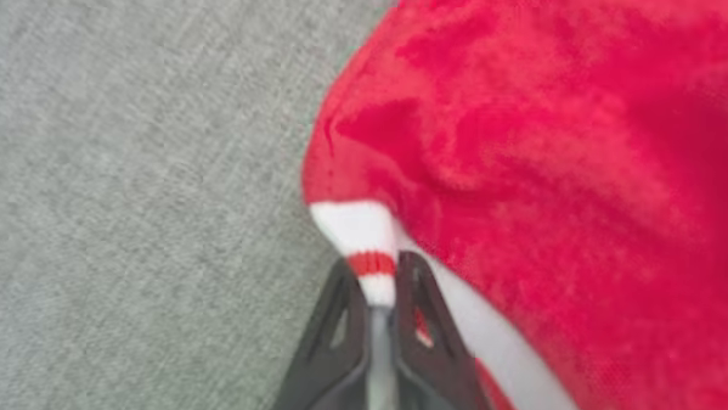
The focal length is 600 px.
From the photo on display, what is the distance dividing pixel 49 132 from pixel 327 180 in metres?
0.063

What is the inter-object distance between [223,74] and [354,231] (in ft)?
0.147

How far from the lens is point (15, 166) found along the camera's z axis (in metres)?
0.121

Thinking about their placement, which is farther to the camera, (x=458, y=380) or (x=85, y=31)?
(x=85, y=31)

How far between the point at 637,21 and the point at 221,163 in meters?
0.078

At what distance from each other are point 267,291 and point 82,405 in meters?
0.044

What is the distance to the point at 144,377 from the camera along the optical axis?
11.3 centimetres

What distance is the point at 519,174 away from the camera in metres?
0.098

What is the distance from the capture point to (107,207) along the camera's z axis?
0.384 ft

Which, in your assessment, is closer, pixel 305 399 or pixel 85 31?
pixel 305 399

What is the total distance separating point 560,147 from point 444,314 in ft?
0.112

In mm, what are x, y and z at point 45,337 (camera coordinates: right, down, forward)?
(-64, 27, 116)

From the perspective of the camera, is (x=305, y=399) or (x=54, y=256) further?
(x=54, y=256)

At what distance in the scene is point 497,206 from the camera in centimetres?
9.9

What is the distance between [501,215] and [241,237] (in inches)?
1.91

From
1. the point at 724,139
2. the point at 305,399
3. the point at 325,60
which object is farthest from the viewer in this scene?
the point at 325,60

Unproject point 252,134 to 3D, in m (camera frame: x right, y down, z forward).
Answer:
(-0.022, -0.014, 0.115)

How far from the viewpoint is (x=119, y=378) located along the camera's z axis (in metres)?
0.113

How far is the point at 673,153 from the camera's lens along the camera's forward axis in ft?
0.313

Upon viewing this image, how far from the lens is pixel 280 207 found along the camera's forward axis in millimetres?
112

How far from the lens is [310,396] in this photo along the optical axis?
0.235 feet

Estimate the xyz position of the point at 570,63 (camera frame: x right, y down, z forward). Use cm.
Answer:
(3.5, -2.4, 10.1)

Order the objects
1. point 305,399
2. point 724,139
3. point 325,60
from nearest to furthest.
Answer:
point 305,399, point 724,139, point 325,60
